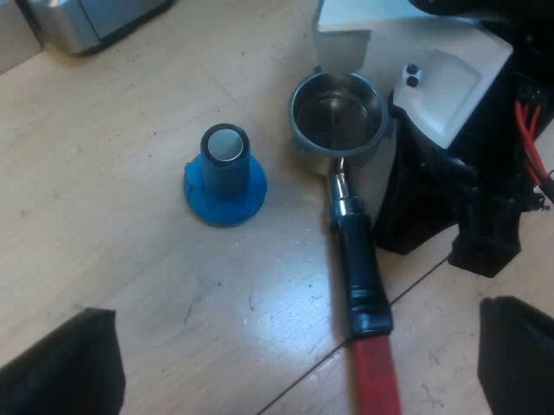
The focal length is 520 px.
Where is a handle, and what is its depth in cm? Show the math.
Position in the image: (370, 316)
Edge pixels: (355, 212), (372, 335)
Size in the image = sqrt((372 - 355)^2 + (335 - 212)^2) = 124 px
Physical size ≈ 7.1 cm
Depth = focal length * physical size / size in the image = 520 * 7.1 / 124 = 29.8 cm
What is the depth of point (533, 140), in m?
0.219
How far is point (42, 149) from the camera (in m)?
0.322
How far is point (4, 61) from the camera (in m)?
0.324
